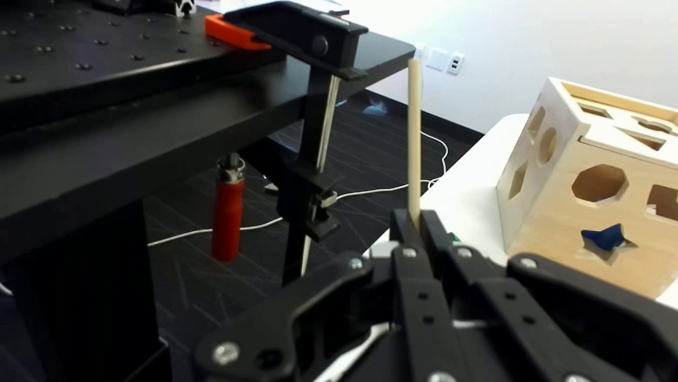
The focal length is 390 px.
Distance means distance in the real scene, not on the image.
1. Checking: how far is point (518, 31) from point (484, 188)? Use a full sentence.
The real-world distance between point (518, 31) and point (484, 188) is approximately 246.4cm.
2. What's the z-distance of point (450, 316) from the camera? Use a full sentence.
Point (450, 316) sits 9.1cm from the camera.
3. how far between point (450, 254) and point (644, 22)
Use a full sentence.
The actual distance between point (450, 254) and point (644, 22) is close to 274.8cm.
4. What's the distance to point (644, 22) from the camera position? Use a full sentence.
The image puts point (644, 22) at a depth of 213.2cm.
5. What's the z-distance of point (522, 93) from the camera? Use a full sentence.
The z-distance from the camera to point (522, 93) is 264.4cm.
6. Please tell me whether point (595, 216) or point (450, 254) is farther from the camera. Use a full sentence.
Seen from the camera, of point (595, 216) and point (450, 254) the further one is point (595, 216).
7. I want to know how far point (484, 188) is from the camera. Use a full sentence.
From where the picture was taken, point (484, 188) is about 48.6cm away.
8. Distance of point (518, 31) from the lens? Use a full sentence.
Relative to the camera, point (518, 31) sits at a depth of 250.9cm.
